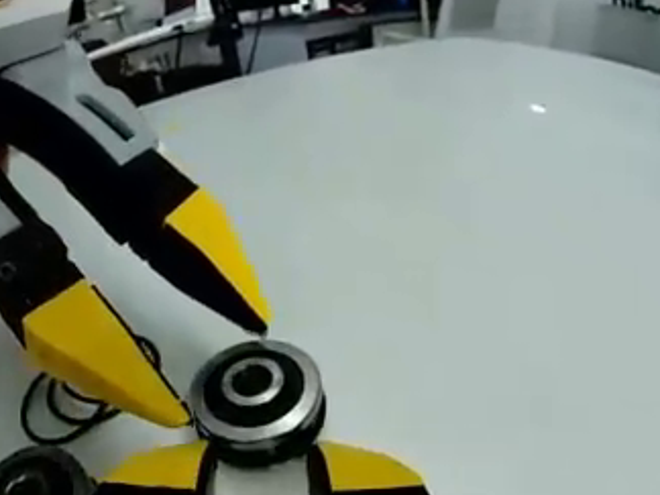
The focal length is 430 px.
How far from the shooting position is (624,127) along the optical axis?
15.04 inches

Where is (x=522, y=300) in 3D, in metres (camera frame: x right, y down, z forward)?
(0.088, 0.024, 0.180)

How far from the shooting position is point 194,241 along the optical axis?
12.8 centimetres

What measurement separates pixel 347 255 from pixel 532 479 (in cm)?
14.1

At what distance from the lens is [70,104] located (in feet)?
0.396

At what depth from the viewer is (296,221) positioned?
25.3cm

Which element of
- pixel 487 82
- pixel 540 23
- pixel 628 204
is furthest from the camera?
pixel 540 23

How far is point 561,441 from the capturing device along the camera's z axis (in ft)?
0.392

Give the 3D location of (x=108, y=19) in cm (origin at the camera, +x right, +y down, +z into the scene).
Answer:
(-188.5, -202.6, 303.7)

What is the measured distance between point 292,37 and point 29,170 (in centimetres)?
171.4

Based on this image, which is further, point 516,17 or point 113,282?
point 516,17

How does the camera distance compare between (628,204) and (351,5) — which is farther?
(351,5)

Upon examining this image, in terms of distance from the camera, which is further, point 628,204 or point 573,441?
point 628,204

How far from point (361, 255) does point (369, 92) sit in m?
0.357

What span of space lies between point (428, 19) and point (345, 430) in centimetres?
239.9

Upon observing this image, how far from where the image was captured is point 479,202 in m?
0.258

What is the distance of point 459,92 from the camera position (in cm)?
49.4

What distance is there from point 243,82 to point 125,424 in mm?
624

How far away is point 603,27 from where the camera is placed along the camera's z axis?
167.3 centimetres

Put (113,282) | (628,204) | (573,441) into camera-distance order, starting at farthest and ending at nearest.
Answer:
1. (628,204)
2. (113,282)
3. (573,441)

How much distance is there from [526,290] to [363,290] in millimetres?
77

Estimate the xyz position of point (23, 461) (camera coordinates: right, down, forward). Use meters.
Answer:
(-0.092, 0.069, 0.097)

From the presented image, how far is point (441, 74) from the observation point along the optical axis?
59.3cm
